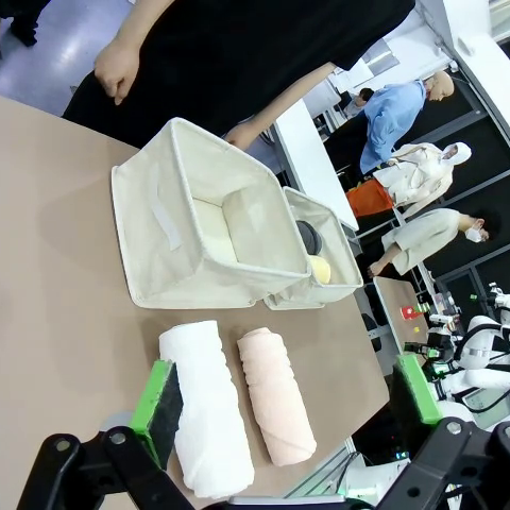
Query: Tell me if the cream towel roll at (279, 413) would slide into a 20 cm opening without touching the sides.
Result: yep
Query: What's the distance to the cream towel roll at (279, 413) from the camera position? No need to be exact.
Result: 54 cm
